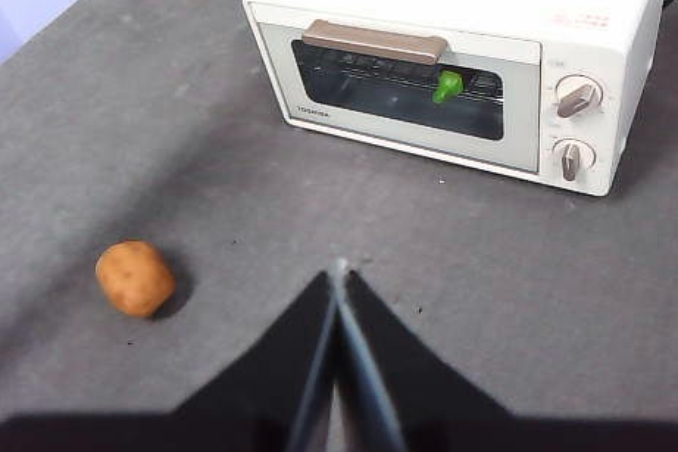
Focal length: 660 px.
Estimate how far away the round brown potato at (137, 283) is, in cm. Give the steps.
Real size ≈ 7.8 cm
Endpoints: (114, 244), (154, 311)
Size in the image = √((154 − 114)² + (311 − 244)²) = 78 px
Distance from the camera = focal length × real size ÷ size in the image = 660 × 7.8 ÷ 78 = 66.0 cm
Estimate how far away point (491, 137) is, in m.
0.643
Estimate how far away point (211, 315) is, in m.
0.644
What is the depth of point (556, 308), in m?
0.586
